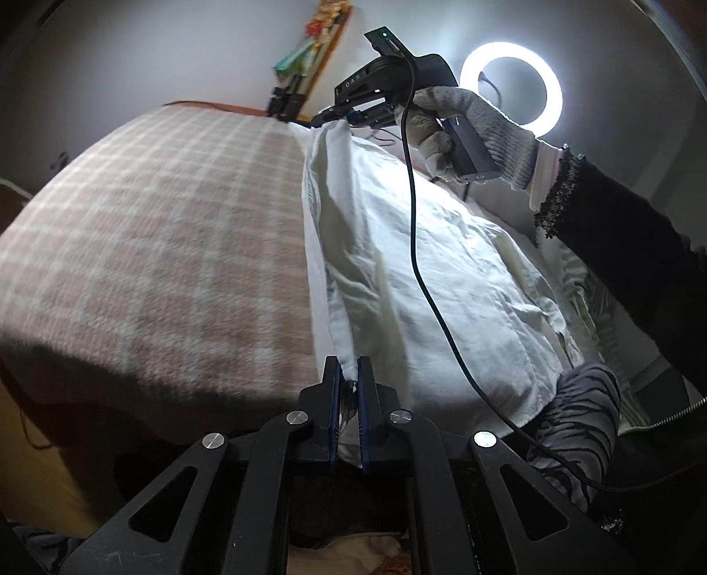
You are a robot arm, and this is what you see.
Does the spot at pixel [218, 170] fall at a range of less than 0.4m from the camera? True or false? true
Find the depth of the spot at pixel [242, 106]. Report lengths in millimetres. 502mm
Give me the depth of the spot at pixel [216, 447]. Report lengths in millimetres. 60mm
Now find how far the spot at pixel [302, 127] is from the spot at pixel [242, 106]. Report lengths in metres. 0.180m
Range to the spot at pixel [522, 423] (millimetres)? 240mm
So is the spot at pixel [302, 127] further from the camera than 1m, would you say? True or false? false
